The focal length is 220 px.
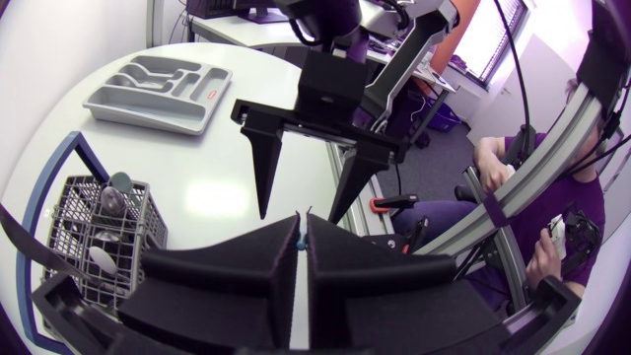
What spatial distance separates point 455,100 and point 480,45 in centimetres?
104.3

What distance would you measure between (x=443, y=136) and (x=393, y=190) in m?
1.574

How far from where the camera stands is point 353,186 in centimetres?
18.6

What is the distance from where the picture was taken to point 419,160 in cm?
195.8

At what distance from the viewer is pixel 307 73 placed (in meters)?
0.132

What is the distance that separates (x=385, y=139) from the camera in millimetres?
190

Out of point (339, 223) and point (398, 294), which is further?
point (339, 223)

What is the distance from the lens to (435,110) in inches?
67.18

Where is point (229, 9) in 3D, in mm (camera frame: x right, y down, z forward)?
(-475, -932, 1087)

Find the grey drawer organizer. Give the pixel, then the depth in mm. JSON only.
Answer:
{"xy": [159, 94], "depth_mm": 428}

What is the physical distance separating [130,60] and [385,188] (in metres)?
1.641

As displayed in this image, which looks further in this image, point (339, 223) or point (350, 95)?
point (339, 223)

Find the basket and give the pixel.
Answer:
(94, 227)

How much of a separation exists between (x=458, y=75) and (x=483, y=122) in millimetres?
872

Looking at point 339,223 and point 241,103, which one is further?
point 339,223

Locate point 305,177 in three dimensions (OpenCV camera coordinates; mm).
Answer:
(-2, 33, 455)

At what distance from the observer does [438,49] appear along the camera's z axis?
68.26 inches

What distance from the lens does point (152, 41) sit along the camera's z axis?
0.673m

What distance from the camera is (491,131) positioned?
2.516m
